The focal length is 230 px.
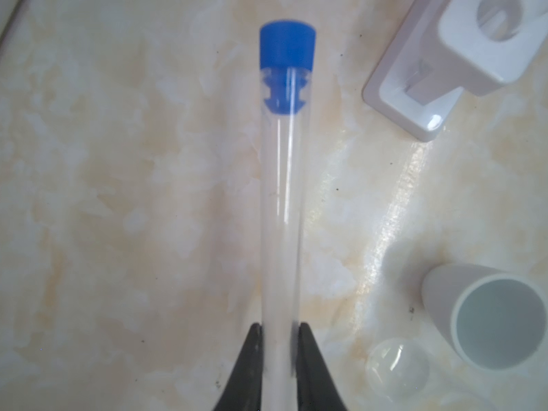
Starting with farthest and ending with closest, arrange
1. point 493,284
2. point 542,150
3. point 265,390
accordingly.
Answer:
1. point 542,150
2. point 493,284
3. point 265,390

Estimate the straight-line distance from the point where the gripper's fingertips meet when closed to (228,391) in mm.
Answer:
35

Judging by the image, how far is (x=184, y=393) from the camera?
0.151m

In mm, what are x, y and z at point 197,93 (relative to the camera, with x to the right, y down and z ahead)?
(-45, -62, 136)

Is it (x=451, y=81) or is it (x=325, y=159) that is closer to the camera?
(x=451, y=81)

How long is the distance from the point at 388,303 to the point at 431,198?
0.213 ft

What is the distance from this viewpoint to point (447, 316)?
10.6 centimetres

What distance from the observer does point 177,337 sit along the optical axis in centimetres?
14.8

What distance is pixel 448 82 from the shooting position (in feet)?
0.320

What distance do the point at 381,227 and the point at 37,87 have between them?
0.220 meters

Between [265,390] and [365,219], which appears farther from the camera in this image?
[365,219]

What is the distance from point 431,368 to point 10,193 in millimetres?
282

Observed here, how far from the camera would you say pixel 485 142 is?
0.132 m

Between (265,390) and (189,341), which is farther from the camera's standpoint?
(189,341)

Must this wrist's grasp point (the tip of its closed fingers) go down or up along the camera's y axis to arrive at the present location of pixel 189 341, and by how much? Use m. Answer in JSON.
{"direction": "down", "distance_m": 0.030}

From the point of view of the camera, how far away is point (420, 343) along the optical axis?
0.142 metres

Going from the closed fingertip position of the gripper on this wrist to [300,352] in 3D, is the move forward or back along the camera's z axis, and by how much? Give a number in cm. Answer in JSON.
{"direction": "back", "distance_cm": 1.8}

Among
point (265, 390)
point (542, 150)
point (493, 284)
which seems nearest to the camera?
point (265, 390)

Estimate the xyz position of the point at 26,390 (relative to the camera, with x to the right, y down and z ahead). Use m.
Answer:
(-0.164, 0.115, 0.155)

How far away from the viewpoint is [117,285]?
14.7 cm

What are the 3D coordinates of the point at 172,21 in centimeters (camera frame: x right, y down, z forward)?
(-5.8, -10.0, 13.3)

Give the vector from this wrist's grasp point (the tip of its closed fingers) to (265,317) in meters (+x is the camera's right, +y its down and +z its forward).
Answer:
(-0.004, -0.013, -0.011)

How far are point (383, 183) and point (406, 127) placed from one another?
3.2 cm

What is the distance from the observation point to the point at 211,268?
0.144 metres

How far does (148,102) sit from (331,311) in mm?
162

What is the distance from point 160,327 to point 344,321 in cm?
11.6

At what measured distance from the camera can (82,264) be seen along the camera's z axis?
0.481 ft
